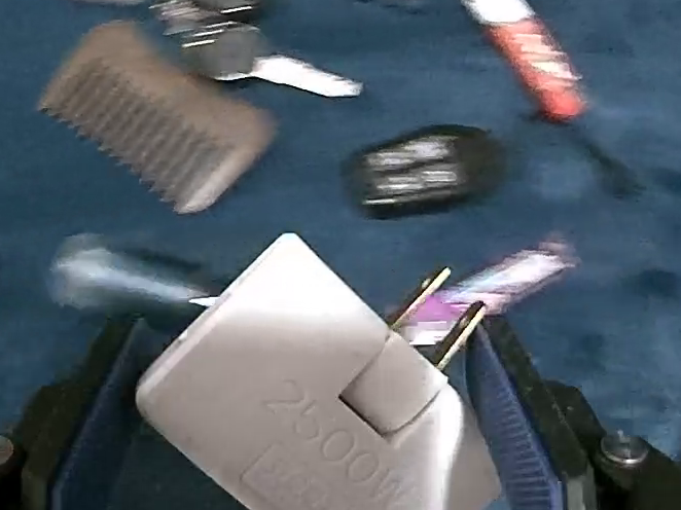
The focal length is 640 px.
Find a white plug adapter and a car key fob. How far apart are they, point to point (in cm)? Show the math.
White plug adapter: pixel (319, 426), depth ≈ 10.3 cm
Car key fob: pixel (422, 170), depth ≈ 25.4 cm
Gap across the image ≈ 6.1 cm
Depth gap = 25.4 − 10.3 = 15.1 cm
Straight-line distance = √(gap across the image² + depth gap²) = √(6.1² + 15.1²) = 16.3 cm
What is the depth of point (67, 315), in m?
0.22
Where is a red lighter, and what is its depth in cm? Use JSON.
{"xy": [525, 47], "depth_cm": 28.7}
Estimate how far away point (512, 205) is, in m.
0.26
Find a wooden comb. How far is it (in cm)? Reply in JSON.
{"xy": [154, 119], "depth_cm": 25.4}
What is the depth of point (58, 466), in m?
0.07
